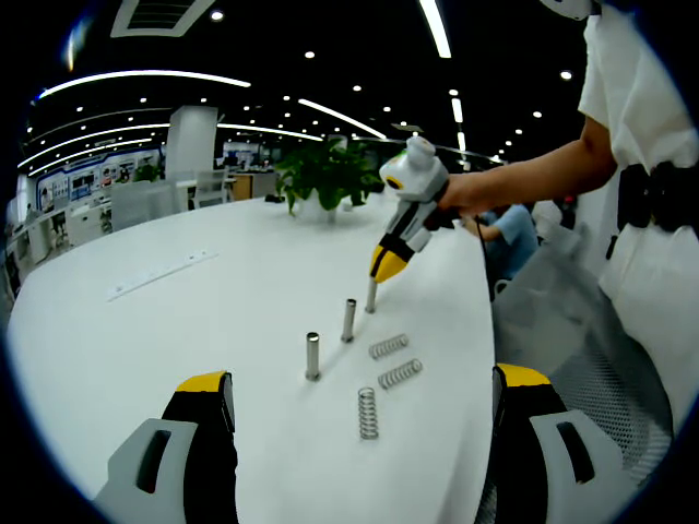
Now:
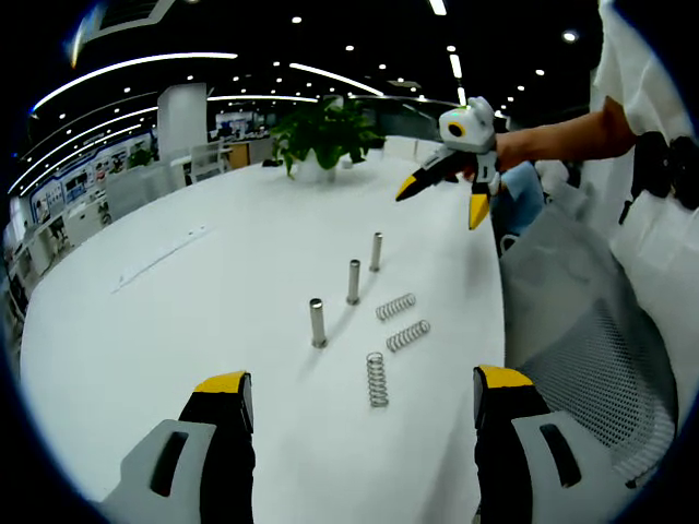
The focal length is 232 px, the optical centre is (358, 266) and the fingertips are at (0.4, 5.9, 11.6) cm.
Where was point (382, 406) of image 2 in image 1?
[372, 439]
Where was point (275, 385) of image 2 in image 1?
[267, 411]
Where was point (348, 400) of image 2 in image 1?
[339, 432]
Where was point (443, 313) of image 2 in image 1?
[435, 354]
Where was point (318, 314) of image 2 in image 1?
[314, 348]
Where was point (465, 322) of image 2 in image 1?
[456, 364]
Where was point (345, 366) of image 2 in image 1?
[337, 399]
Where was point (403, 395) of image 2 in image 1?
[393, 430]
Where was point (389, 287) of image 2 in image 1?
[383, 328]
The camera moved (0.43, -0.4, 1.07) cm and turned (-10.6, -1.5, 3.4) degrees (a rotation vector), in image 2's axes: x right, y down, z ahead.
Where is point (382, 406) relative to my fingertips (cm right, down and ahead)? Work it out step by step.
Match in image 1: (372, 439)
Lens distortion: too large to triangulate
Estimated depth ≈ 17.4 cm
Right of the camera ≈ 2.1 cm
Down from the camera ≈ 12.2 cm
From the fingertips = (right, down, depth) - fingertips = (2.1, 12.2, 17.4) - (0.4, 5.9, 11.6) = (1.7, 6.3, 5.8) cm
Between the fingers? no
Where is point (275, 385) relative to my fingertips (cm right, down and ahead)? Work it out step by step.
Match in image 1: (267, 411)
Lens distortion: too large to triangulate
Estimated depth ≈ 18.3 cm
Right of the camera ≈ -7.6 cm
Down from the camera ≈ 11.0 cm
From the fingertips = (right, down, depth) - fingertips = (-7.6, 11.0, 18.3) - (0.4, 5.9, 11.6) = (-8.0, 5.1, 6.7) cm
Between the fingers? no
